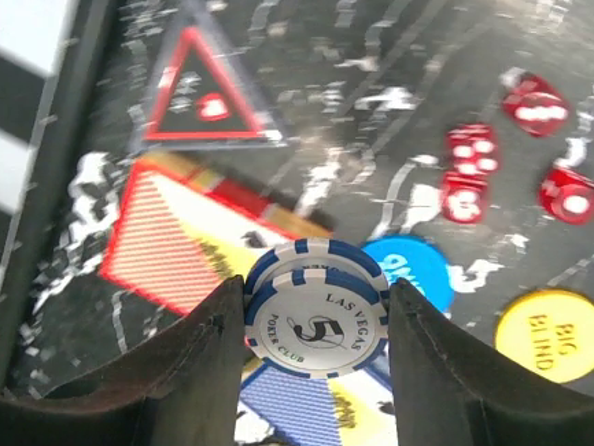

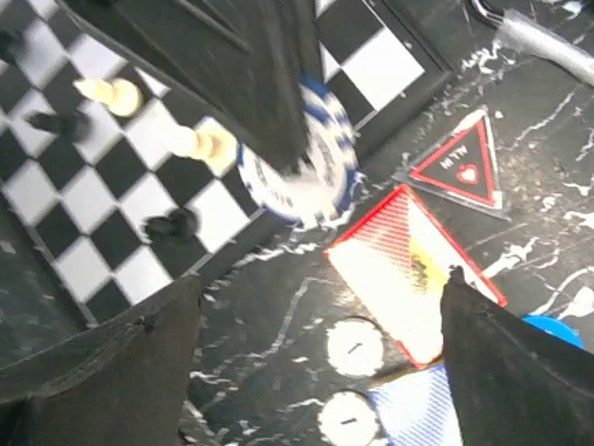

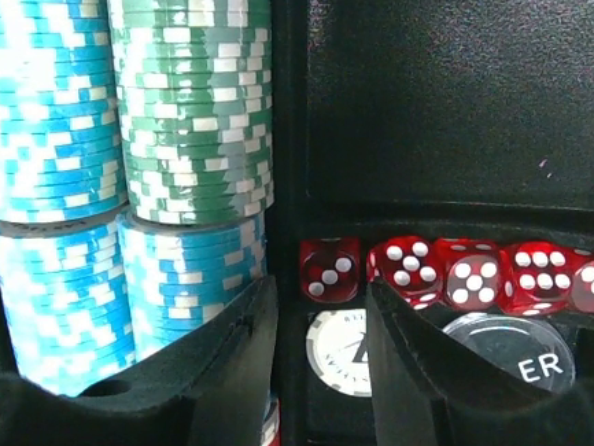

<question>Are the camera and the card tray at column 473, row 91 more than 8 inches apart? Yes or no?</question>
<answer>No</answer>
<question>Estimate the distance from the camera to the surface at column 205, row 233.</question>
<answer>I'd estimate 5 inches.</answer>
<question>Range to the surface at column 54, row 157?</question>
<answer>Roughly 5 inches.</answer>
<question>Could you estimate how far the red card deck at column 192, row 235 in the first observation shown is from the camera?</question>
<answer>It's about 10 inches away.</answer>
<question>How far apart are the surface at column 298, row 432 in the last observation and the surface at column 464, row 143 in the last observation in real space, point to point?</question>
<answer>Just about 4 inches.</answer>
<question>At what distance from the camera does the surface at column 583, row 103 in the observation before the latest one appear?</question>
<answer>I'd estimate 12 inches.</answer>
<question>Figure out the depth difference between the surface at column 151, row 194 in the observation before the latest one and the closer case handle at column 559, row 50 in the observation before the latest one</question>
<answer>Just about 3 inches.</answer>
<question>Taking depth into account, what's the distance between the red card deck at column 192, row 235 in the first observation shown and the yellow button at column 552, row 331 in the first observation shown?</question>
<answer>roughly 7 inches</answer>
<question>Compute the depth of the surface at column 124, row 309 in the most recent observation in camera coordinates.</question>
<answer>I'd estimate 6 inches.</answer>
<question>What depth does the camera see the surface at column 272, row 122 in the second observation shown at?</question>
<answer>The depth is 6 inches.</answer>
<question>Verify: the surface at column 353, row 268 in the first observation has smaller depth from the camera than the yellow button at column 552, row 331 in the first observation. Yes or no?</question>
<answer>Yes</answer>
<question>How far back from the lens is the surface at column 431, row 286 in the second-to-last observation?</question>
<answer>Somewhere near 12 inches.</answer>
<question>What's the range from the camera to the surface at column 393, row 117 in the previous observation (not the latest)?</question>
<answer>The camera is 13 inches from the surface at column 393, row 117 in the previous observation (not the latest).</answer>
